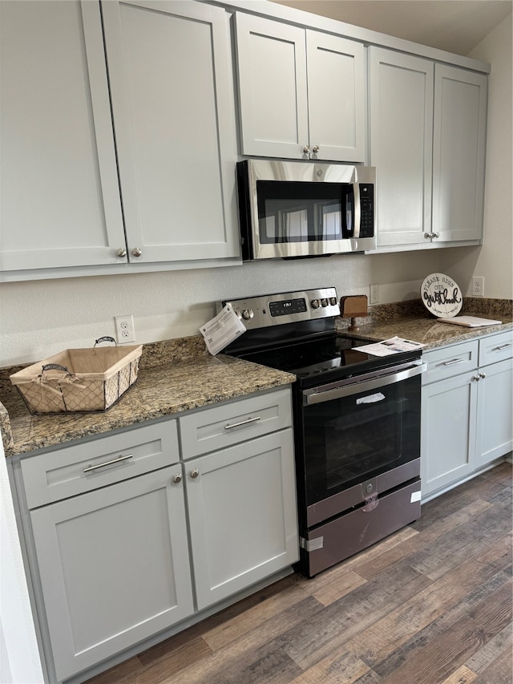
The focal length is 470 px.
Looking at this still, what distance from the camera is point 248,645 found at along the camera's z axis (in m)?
1.68

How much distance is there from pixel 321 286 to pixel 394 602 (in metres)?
1.55

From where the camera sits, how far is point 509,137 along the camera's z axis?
2.71 m

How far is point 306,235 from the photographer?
2.11m

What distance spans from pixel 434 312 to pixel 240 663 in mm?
2114

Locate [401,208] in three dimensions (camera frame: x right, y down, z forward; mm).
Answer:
(775, -709, 2520)

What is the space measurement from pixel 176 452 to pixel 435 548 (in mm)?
1357

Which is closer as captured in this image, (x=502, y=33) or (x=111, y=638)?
(x=111, y=638)

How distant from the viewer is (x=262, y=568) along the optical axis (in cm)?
185

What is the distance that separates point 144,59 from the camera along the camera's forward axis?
5.50ft

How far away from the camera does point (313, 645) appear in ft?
5.48

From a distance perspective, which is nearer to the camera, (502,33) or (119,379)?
(119,379)

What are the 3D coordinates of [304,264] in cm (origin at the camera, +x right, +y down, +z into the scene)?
(26, -42, 255)

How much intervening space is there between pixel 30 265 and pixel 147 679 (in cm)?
143

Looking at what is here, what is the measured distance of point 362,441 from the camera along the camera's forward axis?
80.0 inches

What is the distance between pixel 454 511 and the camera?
243cm

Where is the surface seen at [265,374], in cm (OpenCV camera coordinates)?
(4, 12, 183)

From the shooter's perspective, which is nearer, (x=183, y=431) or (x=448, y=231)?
(x=183, y=431)

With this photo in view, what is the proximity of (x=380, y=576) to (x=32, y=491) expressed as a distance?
1449 millimetres

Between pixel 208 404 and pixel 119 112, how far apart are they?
1.06 meters

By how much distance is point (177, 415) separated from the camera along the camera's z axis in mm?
1562
